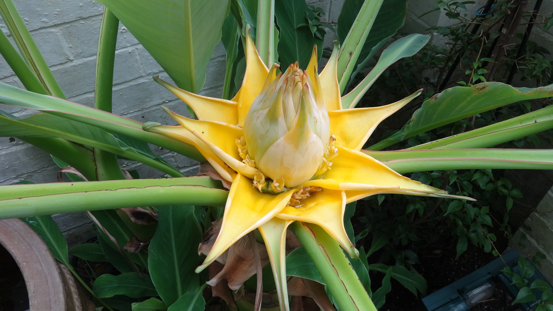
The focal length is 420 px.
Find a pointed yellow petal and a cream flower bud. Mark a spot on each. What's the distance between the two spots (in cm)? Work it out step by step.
Pointed yellow petal: at (365, 175), depth ≈ 37.7 cm
Cream flower bud: at (288, 128), depth ≈ 35.2 cm
Difference in the image plane ≈ 8.0 cm
Depth difference = 37.7 - 35.2 = 2.5 cm
Total distance = √(difference in the image plane² + depth difference²) = √(8.0² + 2.5²) = 8.4 cm
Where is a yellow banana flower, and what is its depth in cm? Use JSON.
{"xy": [289, 150], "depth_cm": 35.0}
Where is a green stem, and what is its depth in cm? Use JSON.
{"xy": [105, 91], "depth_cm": 43.9}
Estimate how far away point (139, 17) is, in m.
0.36
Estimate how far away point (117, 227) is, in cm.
62.1
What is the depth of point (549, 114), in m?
0.40
